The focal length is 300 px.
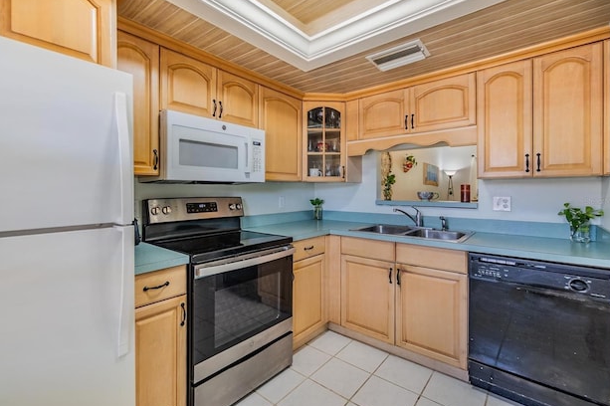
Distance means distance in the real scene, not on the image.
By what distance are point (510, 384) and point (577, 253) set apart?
85 cm

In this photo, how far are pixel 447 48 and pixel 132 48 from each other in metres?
1.90

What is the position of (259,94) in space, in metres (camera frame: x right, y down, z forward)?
(-0.37, -0.87, 2.38)

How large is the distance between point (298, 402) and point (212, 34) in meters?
2.23

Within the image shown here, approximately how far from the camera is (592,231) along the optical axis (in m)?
1.99

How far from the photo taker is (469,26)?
5.52 ft

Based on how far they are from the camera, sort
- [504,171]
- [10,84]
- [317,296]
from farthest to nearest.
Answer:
1. [317,296]
2. [504,171]
3. [10,84]

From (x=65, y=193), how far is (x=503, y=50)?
2.52 meters

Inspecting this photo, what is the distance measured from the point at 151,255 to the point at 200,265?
0.25 metres

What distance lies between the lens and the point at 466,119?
7.30 feet

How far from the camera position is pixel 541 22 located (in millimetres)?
1662

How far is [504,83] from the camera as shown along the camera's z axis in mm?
2068

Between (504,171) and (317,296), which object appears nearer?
(504,171)

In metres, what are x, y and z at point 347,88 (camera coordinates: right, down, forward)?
(0.38, -1.03, 2.68)

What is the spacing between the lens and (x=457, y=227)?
2.52 m

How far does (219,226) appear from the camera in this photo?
2364mm

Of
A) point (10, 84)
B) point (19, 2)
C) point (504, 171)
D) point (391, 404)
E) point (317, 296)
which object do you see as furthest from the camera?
point (317, 296)

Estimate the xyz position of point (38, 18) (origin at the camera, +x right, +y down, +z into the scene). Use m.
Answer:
(-1.02, -0.70, 1.12)

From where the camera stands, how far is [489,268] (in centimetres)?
184

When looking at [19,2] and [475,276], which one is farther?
[475,276]

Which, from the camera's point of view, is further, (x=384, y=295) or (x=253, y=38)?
(x=384, y=295)

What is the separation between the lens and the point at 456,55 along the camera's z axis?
2030mm

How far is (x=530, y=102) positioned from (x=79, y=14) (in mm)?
2519
